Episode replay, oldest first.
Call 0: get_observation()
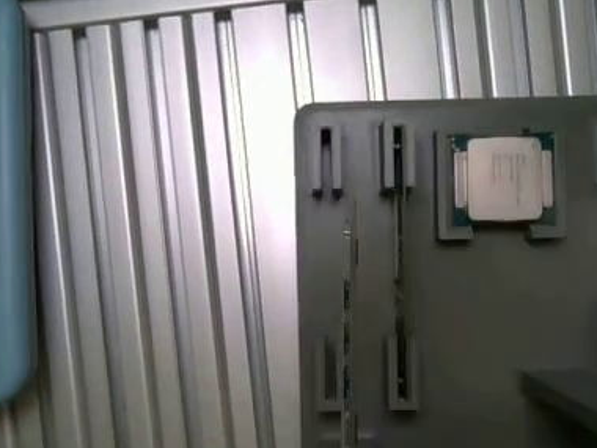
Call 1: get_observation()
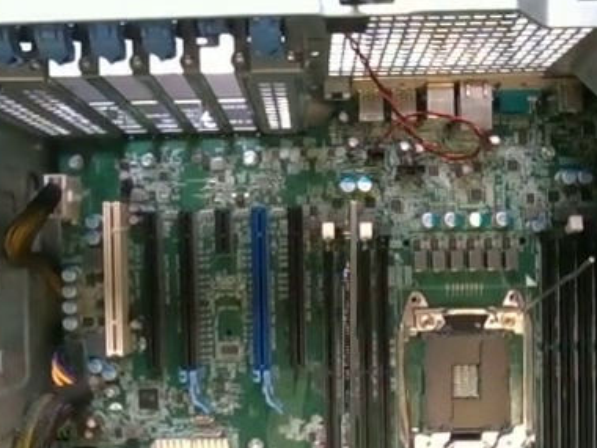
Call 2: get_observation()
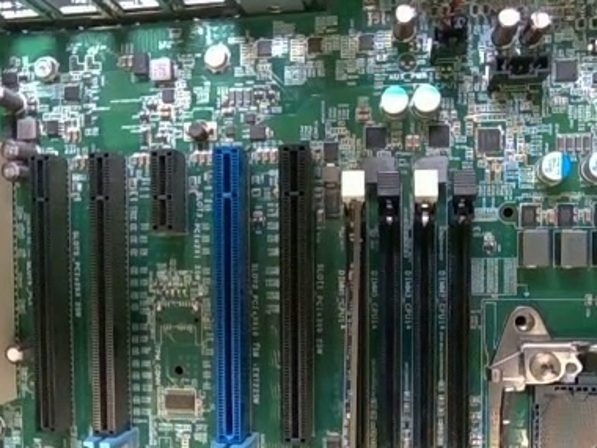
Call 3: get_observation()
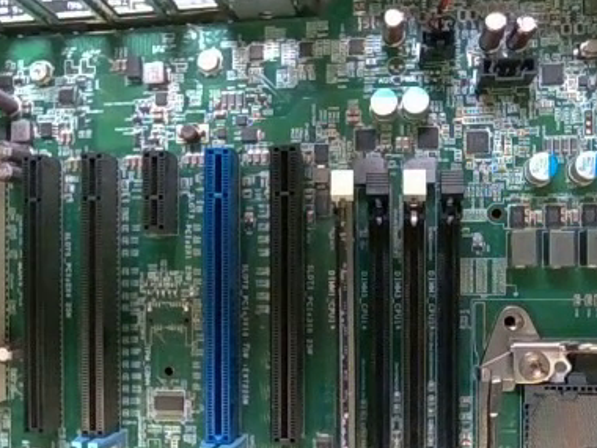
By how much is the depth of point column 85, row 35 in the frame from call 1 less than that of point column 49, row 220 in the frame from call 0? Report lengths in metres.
0.093 m
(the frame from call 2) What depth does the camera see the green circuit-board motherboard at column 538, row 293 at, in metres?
0.182 m
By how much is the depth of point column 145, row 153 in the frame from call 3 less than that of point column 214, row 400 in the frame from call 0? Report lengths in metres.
0.134 m
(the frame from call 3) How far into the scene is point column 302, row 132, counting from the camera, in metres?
0.199 m
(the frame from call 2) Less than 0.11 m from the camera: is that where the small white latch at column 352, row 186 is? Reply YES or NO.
NO
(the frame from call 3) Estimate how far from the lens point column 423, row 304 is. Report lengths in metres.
0.185 m
